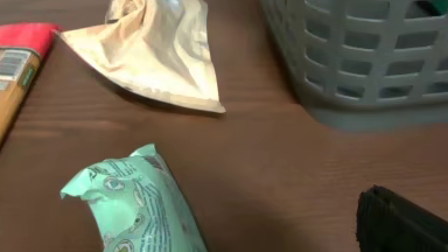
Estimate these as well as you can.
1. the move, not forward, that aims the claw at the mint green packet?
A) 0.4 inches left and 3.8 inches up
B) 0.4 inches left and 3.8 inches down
B)
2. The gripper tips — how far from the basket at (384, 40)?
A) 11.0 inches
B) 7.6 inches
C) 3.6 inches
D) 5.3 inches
B)
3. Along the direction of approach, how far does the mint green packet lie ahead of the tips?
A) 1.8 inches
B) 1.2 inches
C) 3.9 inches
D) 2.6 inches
D)
